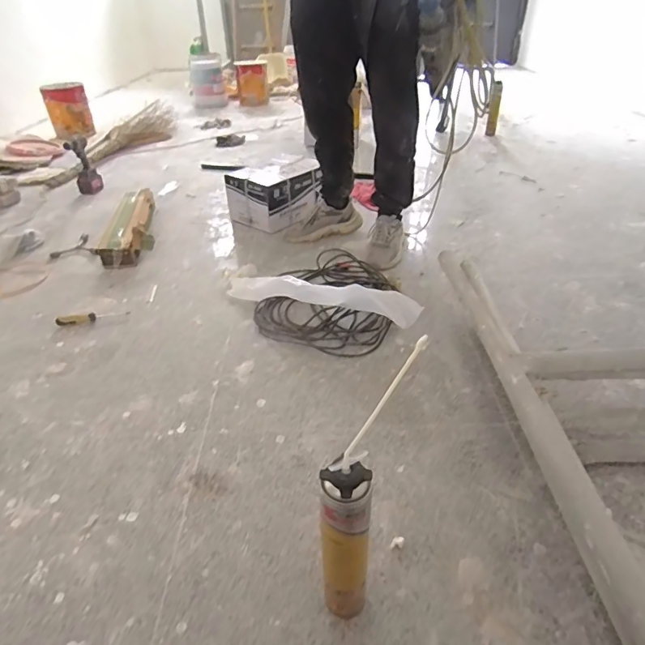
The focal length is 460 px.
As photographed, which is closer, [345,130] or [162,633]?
[162,633]

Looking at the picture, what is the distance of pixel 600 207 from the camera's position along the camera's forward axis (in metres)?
2.01

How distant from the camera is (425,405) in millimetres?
1051

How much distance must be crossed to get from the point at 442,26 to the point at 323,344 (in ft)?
2.92

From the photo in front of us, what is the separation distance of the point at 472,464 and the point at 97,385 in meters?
0.89

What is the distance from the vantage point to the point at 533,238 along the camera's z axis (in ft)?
5.86

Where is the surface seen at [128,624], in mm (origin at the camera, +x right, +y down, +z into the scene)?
(-296, 460, 698)

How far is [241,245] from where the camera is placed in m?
1.76

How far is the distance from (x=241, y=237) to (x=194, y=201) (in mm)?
516

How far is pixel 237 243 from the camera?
1.78m

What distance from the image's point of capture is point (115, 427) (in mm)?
1023

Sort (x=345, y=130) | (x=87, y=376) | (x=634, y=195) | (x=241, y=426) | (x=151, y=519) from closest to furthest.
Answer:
(x=151, y=519)
(x=241, y=426)
(x=87, y=376)
(x=345, y=130)
(x=634, y=195)

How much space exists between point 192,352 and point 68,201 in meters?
1.41

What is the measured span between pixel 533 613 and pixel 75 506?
2.658 ft

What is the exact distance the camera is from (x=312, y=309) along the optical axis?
4.440 ft

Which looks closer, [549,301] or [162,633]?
[162,633]

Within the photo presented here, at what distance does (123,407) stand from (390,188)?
106.7 centimetres

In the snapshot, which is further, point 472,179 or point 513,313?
point 472,179

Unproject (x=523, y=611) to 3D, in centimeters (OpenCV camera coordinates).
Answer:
(30.5, 43.9, 69.5)

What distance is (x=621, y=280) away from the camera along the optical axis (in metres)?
1.48

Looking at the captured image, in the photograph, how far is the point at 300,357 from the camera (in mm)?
1203

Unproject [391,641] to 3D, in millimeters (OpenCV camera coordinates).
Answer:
(101, 467, 670)

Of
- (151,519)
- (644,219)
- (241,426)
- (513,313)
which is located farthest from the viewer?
(644,219)
